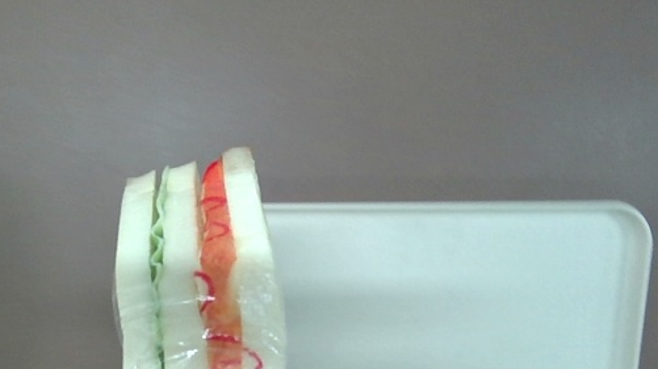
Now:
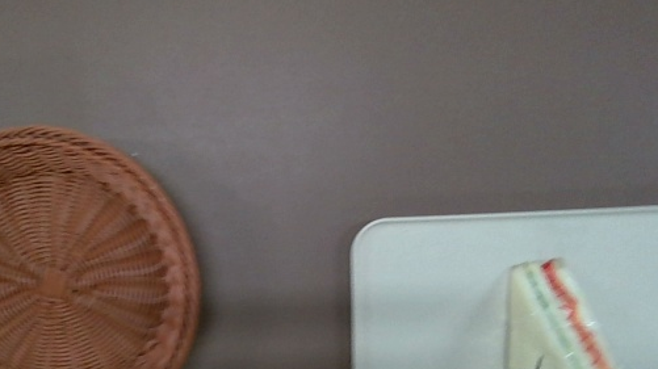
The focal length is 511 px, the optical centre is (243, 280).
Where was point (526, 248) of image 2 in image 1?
[384, 249]
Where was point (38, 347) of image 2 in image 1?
out of view
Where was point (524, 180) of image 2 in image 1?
[383, 159]
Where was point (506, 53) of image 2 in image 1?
out of view
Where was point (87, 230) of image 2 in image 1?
out of view
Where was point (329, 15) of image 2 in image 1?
out of view
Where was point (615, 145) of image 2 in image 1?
[496, 119]
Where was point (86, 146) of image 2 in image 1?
out of view
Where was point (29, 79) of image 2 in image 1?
out of view
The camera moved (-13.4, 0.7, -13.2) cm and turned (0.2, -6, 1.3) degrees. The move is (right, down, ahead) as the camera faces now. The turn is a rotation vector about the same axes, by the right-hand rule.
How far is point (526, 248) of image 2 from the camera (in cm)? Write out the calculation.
In image 1: (384, 249)
Lens distortion: small
With the camera's turn undone = (384, 249) rotated by (-0.2, 6, -1.3) degrees = (443, 246)
Disparity in x = 443 - 526 = -83 px
Pixels from centre = 443 - 243 = 200 px
Depth = (focal length * move right - pixels from centre * move ahead) / disparity = (511 * (-13.4) - 200 * (-13.2)) / (-83) = (-6847.4 - (-2640)) / (-83) = -4207.4 / (-83) = 50.7 cm
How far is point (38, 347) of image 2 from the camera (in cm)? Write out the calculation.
In image 1: out of view, so can't triangulate
Estimated depth ~ 51.8 cm
